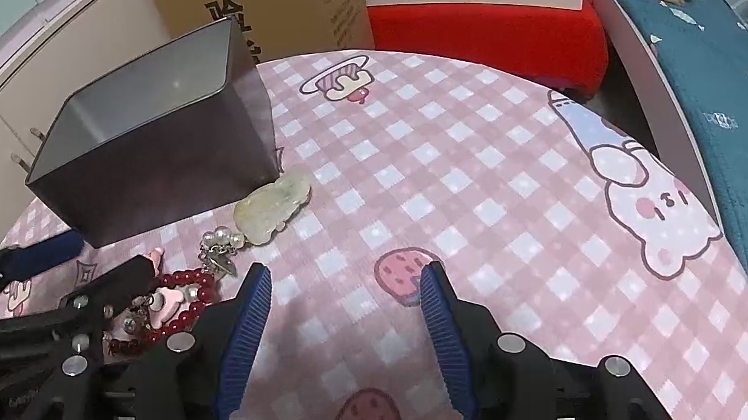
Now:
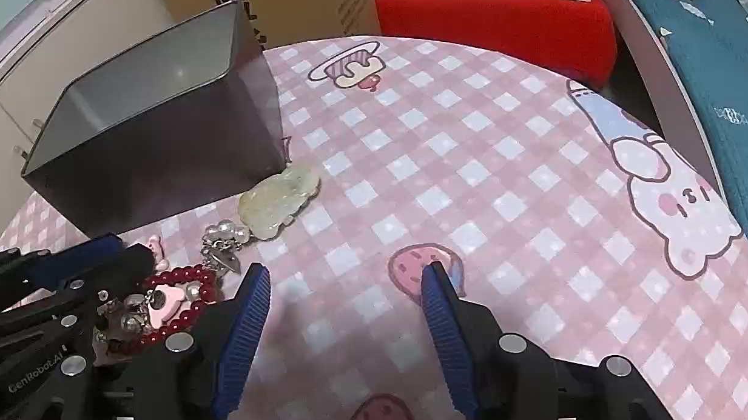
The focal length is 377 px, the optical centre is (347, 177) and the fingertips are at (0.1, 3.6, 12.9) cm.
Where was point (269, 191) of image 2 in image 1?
[262, 199]
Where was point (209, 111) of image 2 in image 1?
[206, 123]
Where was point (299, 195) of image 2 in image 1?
[291, 202]
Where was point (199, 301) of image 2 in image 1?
[198, 302]
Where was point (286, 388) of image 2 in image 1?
[279, 383]
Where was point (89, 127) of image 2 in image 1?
[91, 139]
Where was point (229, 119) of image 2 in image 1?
[224, 130]
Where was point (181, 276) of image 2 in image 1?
[181, 278]
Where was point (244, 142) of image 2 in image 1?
[239, 152]
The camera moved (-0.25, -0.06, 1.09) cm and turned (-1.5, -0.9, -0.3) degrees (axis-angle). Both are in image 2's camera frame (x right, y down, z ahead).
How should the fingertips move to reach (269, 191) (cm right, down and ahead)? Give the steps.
Match in image 1: (262, 199)
Lens distortion: small
Corrected for the turn = (262, 199) rotated by (1.5, 0.9, 0.3) degrees = (268, 189)
Parallax in y = 189 - 191 = -2 px, too small to triangulate
Depth: about 18.2 cm
Right of the camera = (x - centre x) * depth / focal length = (269 - 347) * 18.2 / 377 = -3.8 cm
Down from the camera = (y - centre y) * depth / focal length = (191 - 177) * 18.2 / 377 = 0.7 cm
From the fingertips = (right, down, depth) - fingertips = (-3.8, 0.7, 18.2) - (0.1, 3.6, 12.9) = (-3.9, -2.9, 5.3) cm
Would the fingertips close on that exact spot? no
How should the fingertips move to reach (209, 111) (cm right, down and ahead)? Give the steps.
Match in image 1: (206, 123)
Lens distortion: small
Corrected for the turn = (206, 123) rotated by (1.5, 0.9, 0.3) degrees = (212, 113)
Parallax in x = 212 - 209 = 3 px, too small to triangulate
Depth: about 15.7 cm
Right of the camera: about -6.1 cm
Down from the camera: about -2.9 cm
From the fingertips = (right, down, depth) - fingertips = (-6.1, -2.9, 15.7) - (0.1, 3.6, 12.9) = (-6.2, -6.5, 2.8) cm
Would the fingertips close on that exact spot? no
